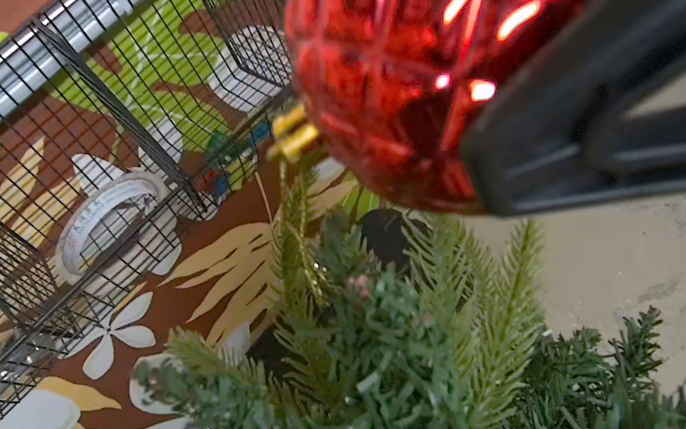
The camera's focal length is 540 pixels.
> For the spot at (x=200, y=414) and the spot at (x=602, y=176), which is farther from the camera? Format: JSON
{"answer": "spot at (x=200, y=414)"}
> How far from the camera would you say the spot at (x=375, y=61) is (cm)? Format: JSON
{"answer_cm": 7.2}
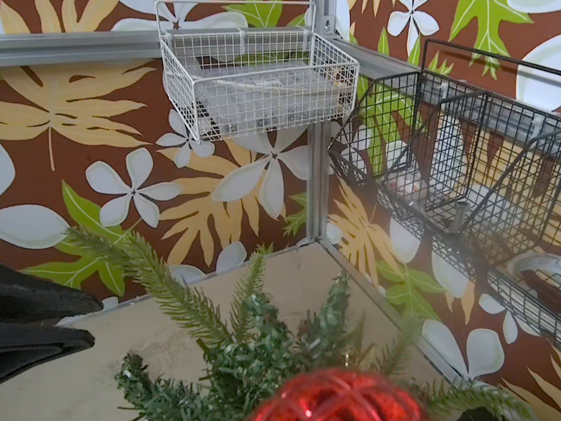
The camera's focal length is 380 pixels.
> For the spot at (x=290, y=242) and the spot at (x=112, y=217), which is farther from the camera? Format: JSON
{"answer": "spot at (x=290, y=242)"}
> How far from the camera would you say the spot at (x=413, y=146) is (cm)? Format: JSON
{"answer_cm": 57.4}
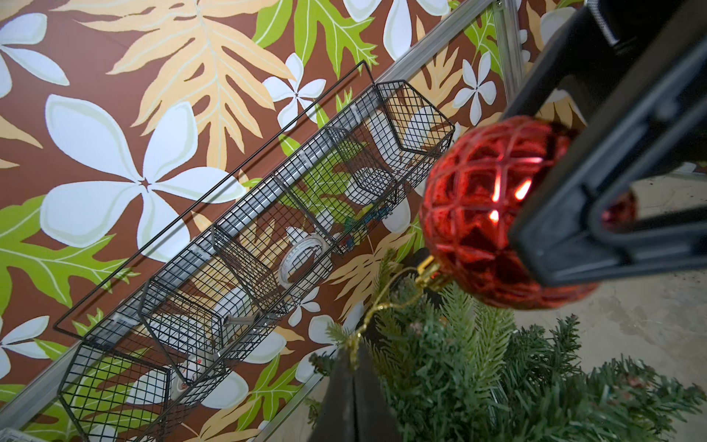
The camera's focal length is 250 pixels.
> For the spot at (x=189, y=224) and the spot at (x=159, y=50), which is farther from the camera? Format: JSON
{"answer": "spot at (x=189, y=224)"}
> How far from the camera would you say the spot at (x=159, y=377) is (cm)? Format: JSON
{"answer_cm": 43.0}
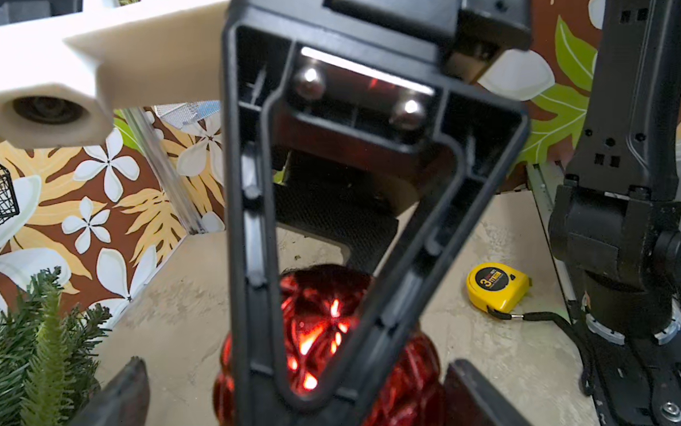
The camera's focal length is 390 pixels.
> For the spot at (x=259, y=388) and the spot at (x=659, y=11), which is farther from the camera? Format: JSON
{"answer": "spot at (x=659, y=11)"}
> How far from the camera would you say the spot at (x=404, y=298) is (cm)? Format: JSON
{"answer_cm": 7.8}
